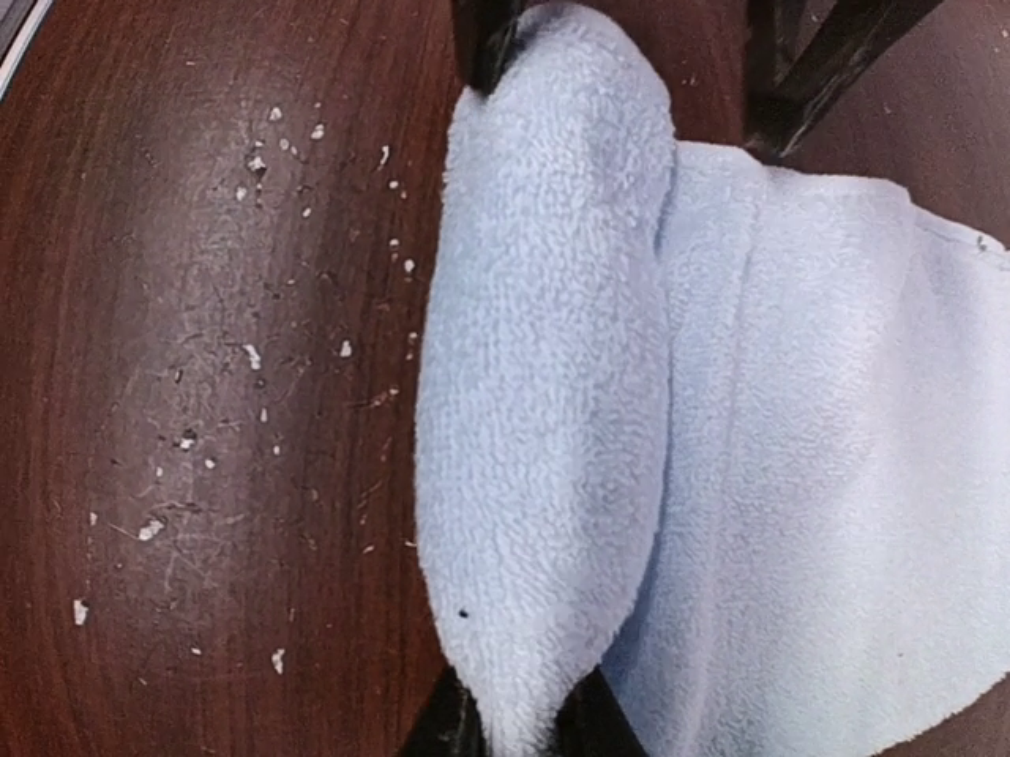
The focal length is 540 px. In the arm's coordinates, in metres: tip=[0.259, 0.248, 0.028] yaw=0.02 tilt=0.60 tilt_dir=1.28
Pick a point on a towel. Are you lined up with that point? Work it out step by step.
Towel: pixel (714, 395)
Where the gripper would land if lowered straight down: (521, 662)
Offset right in the picture ≈ 0.049 m
Offset up in the picture ≈ 0.053 m
Picture right, in the arm's axes = (cos(yaw), sin(yaw)) = (cos(0.02), sin(0.02)) = (1.000, 0.020)
Picture up, in the arm's axes = (-sin(yaw), cos(yaw)) = (-0.020, 1.000)
Move = offset right · picture right + offset up · picture up = 0.049 · (1.000, 0.020) + 0.053 · (-0.020, 1.000) = (0.048, 0.054) m
Target = tip + move = (0.259, 0.248) + (0.048, 0.054) = (0.307, 0.302) m
Distance to move = √(0.048² + 0.054²) = 0.072 m
Lined up (within 0.02 m)? 0.072 ≥ 0.02, so no
